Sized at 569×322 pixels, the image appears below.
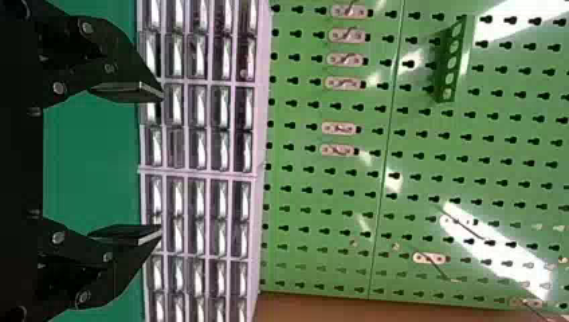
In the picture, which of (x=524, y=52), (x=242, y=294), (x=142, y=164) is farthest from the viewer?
(x=524, y=52)

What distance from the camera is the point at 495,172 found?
703mm

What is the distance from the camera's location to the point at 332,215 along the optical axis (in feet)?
2.445

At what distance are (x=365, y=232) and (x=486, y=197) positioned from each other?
0.309 m

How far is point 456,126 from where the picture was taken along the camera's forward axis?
2.259ft

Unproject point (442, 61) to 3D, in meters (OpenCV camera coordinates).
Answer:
(0.357, -0.235, 0.656)

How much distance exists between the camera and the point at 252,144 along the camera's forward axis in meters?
0.556

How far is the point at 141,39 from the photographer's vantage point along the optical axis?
518mm

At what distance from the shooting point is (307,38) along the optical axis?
67.5cm

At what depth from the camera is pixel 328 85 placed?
0.687 meters

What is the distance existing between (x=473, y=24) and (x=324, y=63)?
31.2 cm

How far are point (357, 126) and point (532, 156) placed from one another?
0.424 m

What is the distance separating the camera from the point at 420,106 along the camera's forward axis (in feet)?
2.249

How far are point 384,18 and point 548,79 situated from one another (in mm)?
404

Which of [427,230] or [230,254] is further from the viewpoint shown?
[427,230]

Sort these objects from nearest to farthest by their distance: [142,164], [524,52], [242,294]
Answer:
1. [142,164]
2. [242,294]
3. [524,52]

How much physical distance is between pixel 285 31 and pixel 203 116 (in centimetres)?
30.0

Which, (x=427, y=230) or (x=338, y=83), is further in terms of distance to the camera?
(x=427, y=230)

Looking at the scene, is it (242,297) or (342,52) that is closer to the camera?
(242,297)

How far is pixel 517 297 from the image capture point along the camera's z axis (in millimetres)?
763

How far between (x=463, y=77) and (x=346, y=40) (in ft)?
0.871

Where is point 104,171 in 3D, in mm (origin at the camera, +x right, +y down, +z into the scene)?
(-291, 12, 460)

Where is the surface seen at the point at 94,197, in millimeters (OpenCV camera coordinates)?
(-295, 53, 443)
